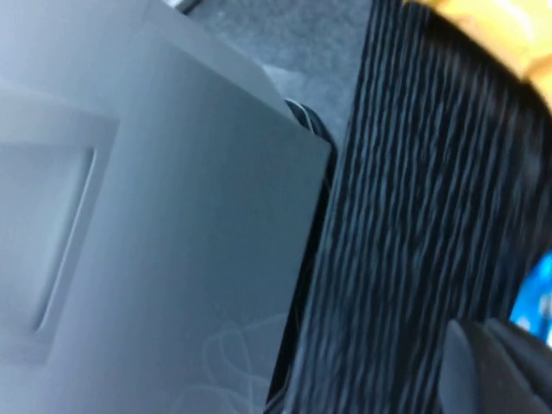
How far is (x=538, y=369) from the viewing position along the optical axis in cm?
9.4

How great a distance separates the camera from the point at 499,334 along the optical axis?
0.348 ft

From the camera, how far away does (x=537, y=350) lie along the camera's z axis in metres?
0.100

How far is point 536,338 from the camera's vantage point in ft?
0.337

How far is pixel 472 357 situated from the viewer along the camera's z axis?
9.8cm

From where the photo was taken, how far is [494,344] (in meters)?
0.102

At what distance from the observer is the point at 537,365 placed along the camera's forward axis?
0.095 metres

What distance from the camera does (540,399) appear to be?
86 mm
